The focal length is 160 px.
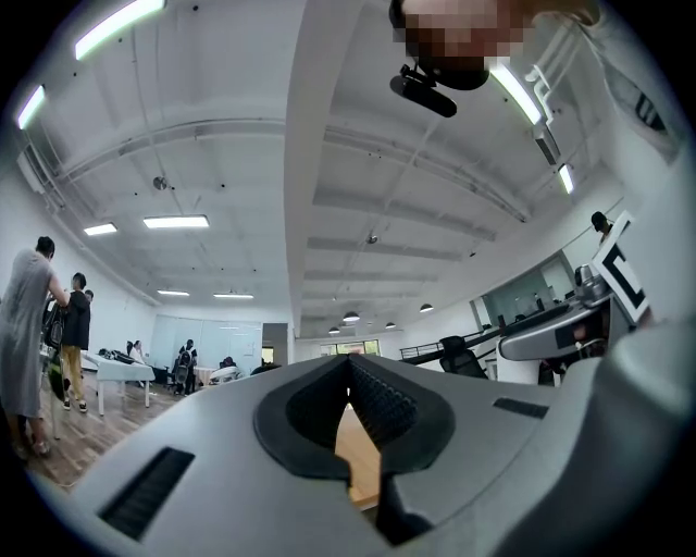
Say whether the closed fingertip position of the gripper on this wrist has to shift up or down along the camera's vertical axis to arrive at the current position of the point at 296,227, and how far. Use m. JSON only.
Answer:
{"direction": "up", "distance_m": 0.472}

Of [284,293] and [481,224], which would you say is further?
[284,293]

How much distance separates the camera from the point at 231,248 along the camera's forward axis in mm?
3760

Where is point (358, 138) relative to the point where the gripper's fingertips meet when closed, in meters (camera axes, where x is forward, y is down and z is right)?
(1.638, -1.824, 0.125)

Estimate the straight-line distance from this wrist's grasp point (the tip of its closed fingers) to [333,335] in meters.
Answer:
9.39

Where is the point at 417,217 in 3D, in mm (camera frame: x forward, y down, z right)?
(3394, -1322, 1541)

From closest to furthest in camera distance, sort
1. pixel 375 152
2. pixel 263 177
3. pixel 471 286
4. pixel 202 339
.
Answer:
pixel 375 152
pixel 263 177
pixel 202 339
pixel 471 286

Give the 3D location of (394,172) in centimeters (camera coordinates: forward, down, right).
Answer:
(246.1, -176.1, 78.2)

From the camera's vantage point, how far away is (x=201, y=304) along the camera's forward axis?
4.91m

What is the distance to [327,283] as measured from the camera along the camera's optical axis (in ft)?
19.58

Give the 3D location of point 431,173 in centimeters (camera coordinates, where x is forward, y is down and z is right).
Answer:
(223.9, -166.3, 134.4)

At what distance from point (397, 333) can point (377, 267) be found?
573.3 centimetres

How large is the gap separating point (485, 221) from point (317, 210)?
461.4cm

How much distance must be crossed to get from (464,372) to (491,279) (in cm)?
543.6

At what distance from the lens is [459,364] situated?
1302mm

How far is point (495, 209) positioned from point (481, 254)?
233.9 centimetres

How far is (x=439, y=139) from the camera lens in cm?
177.2

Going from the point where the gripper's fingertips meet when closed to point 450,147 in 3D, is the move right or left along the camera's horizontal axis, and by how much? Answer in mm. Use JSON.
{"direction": "right", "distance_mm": 1544}

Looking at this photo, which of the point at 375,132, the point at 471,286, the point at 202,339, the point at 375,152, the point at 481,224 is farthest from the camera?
the point at 471,286

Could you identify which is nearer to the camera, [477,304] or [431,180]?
[431,180]

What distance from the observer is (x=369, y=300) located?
7.65 meters

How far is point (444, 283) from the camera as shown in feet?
21.86

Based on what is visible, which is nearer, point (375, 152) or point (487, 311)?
point (375, 152)

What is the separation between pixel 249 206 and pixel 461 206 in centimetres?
462.1

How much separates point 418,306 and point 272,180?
806.1 cm

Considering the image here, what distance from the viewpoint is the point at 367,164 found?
231.8 centimetres

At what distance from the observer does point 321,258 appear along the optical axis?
15.752 feet
